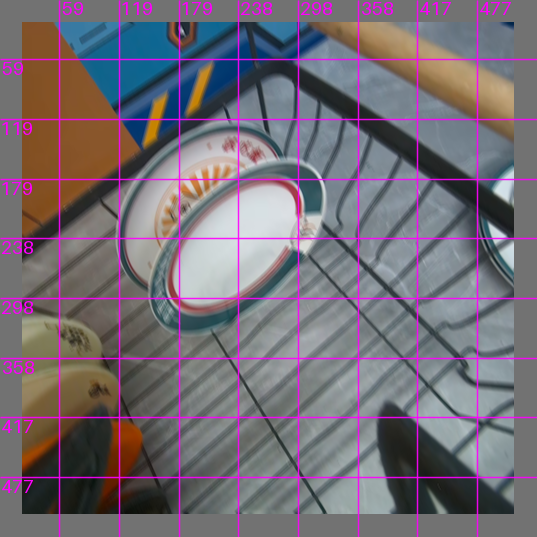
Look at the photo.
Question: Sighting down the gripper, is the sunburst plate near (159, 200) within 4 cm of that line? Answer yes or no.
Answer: no

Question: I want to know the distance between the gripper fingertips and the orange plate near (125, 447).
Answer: 21.9 cm

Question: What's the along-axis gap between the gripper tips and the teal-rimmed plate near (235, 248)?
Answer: 16.9 cm

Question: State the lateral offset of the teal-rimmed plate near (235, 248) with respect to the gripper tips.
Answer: left by 0.6 cm

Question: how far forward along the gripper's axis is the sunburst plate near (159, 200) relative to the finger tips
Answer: 16.5 cm

